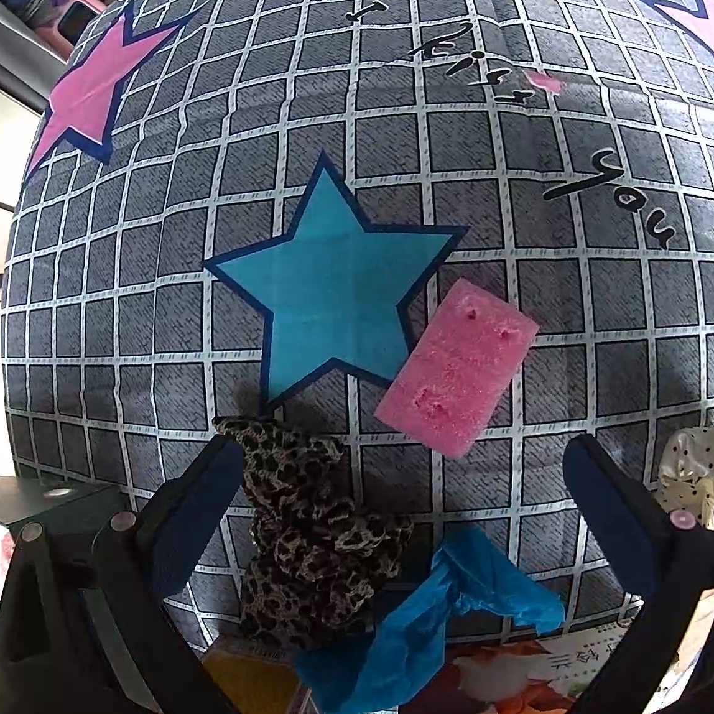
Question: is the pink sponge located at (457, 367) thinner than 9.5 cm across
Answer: yes

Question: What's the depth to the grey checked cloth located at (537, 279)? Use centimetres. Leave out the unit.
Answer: 17.7

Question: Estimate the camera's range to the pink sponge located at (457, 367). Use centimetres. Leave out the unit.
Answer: 15.7

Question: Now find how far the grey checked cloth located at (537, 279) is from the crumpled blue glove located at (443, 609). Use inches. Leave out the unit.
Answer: 6.6

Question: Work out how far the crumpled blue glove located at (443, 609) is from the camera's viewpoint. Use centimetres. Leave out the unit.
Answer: 14.5

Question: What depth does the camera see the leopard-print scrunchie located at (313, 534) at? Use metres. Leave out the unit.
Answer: 0.137

